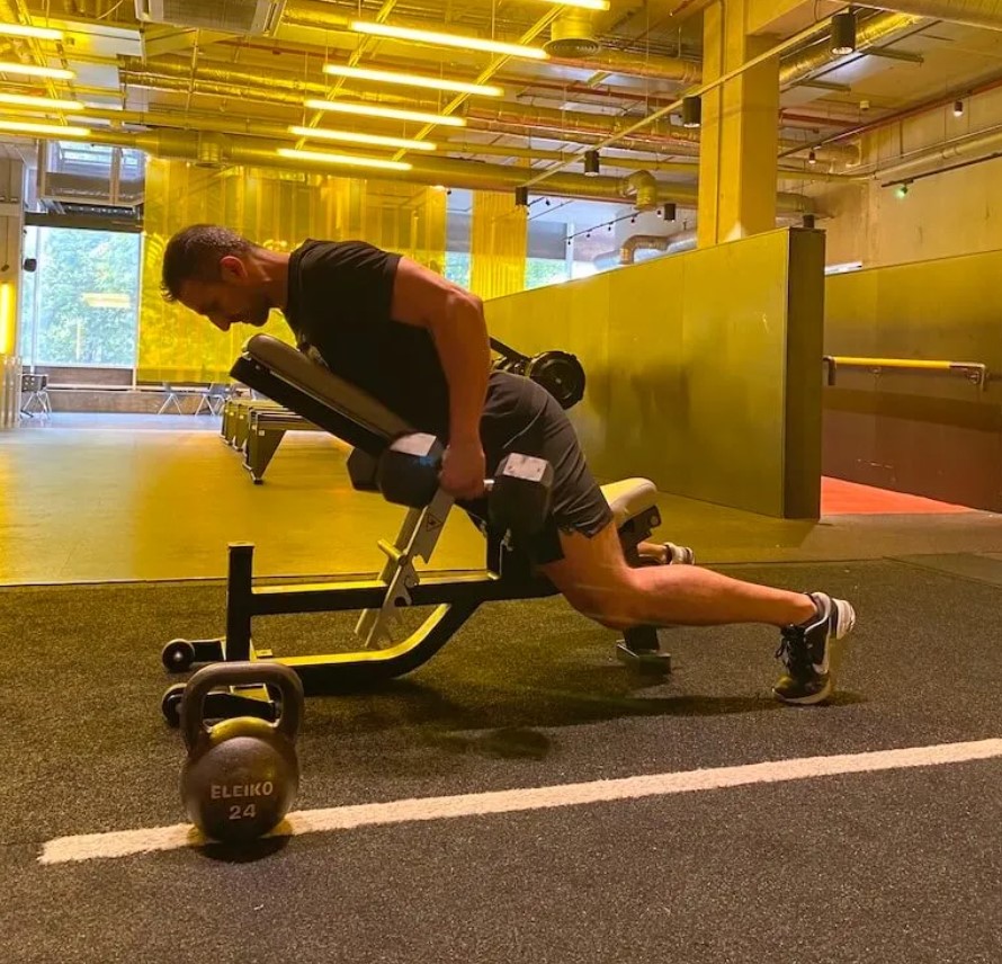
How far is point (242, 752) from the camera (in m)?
1.321
